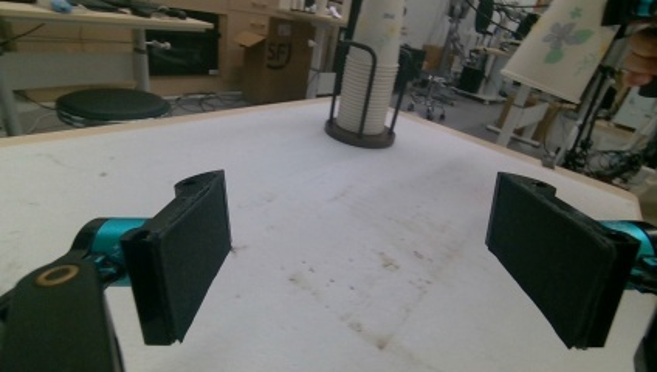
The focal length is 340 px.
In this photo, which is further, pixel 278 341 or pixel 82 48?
pixel 82 48

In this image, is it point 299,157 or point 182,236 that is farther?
point 299,157

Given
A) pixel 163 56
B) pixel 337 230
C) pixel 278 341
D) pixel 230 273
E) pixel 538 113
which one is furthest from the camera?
pixel 538 113

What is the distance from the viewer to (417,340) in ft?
0.655

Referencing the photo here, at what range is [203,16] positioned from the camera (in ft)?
8.456

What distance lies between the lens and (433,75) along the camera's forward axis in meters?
3.669

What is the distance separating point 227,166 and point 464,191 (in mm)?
274

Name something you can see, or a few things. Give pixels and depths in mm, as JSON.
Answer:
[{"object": "stained mat", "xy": [326, 233], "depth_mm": 280}, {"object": "held cup", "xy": [561, 47], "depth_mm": 278}]

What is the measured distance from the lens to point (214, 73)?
9.295ft

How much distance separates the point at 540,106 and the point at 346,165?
307.6 centimetres

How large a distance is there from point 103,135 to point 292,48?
8.188 ft

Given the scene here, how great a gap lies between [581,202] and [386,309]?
374 millimetres

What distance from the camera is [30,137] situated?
0.339 metres

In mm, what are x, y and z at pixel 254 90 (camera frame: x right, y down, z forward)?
(-602, -777, 2739)

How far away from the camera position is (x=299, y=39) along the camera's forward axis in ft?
8.676

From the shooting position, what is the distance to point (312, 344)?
0.185 meters

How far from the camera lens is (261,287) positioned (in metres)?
0.215

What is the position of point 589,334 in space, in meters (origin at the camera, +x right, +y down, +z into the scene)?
(0.052, 0.030, 0.067)
